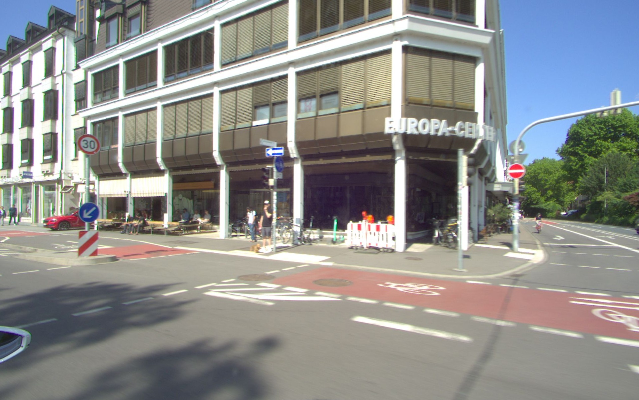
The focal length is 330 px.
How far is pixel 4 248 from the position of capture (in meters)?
13.4

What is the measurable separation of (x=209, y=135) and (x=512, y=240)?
59.6 ft

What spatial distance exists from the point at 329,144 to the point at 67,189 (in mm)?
22567

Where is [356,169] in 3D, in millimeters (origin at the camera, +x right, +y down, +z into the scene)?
(1787, -1715, 16089)

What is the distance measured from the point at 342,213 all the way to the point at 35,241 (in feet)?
49.4

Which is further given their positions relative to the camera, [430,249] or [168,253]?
[430,249]

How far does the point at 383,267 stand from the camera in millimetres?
9441

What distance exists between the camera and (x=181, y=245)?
14.5 meters

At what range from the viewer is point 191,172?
18400 mm

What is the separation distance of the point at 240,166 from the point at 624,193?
62.7m

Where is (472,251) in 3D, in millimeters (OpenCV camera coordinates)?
(6107, 1727, 13072)

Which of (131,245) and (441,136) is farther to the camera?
(131,245)

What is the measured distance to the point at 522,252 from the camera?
13.6 meters

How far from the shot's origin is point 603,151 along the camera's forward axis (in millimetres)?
69809

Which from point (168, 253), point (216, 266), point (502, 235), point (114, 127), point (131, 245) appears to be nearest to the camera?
point (216, 266)

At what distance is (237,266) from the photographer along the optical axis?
30.4 feet

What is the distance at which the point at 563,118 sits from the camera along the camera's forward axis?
501 inches

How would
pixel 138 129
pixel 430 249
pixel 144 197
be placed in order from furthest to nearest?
1. pixel 144 197
2. pixel 138 129
3. pixel 430 249

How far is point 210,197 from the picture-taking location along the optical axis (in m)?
21.6

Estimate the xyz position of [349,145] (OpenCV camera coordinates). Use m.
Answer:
(1.18, -2.32, 13.02)

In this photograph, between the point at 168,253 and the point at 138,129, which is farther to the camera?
the point at 138,129

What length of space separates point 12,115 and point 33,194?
29.7ft

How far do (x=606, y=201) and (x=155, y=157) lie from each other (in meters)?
69.7
